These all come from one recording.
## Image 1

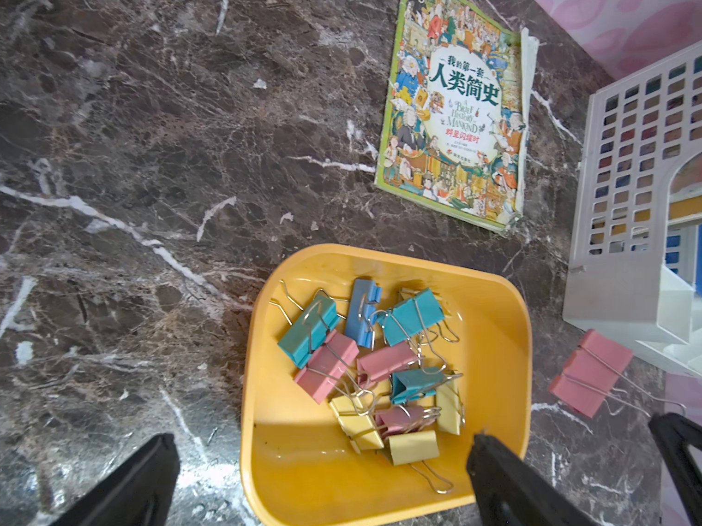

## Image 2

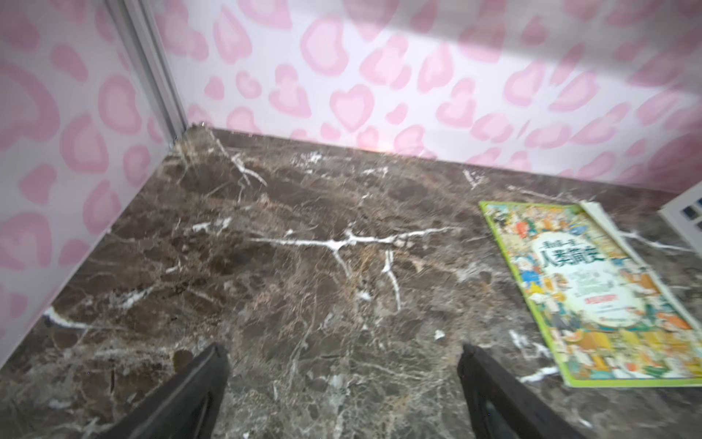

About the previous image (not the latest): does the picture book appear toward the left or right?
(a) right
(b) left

(a) right

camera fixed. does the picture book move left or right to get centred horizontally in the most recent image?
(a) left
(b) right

(a) left

